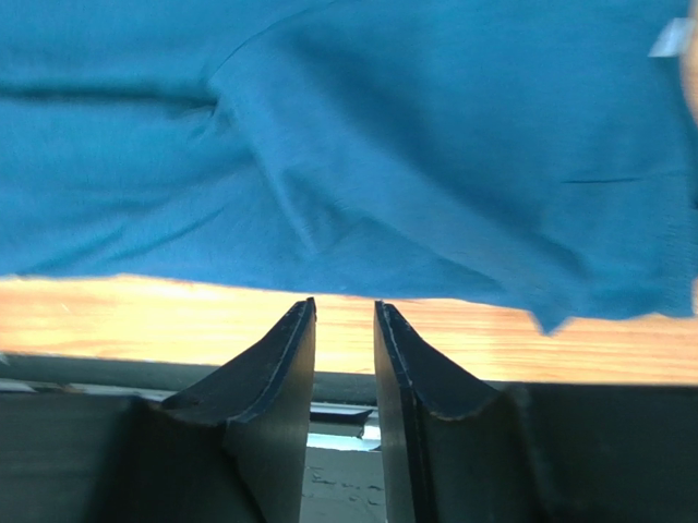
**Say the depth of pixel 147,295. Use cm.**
Approximately 30.2 centimetres.

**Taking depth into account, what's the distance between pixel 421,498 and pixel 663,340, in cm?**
About 25.1 centimetres.

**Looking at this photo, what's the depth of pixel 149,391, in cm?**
Around 33.2 centimetres.

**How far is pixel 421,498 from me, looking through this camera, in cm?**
The depth is 6.5 centimetres.

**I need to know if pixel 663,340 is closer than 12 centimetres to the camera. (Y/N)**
N

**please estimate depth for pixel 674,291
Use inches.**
Close to 8.7 inches.

